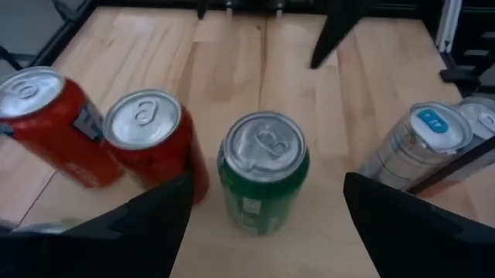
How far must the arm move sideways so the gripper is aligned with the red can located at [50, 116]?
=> left: 162 millimetres
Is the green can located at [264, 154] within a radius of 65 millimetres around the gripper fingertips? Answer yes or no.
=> yes
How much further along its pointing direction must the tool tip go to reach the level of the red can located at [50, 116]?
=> 87 millimetres
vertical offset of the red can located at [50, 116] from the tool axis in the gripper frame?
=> up: 9 millimetres
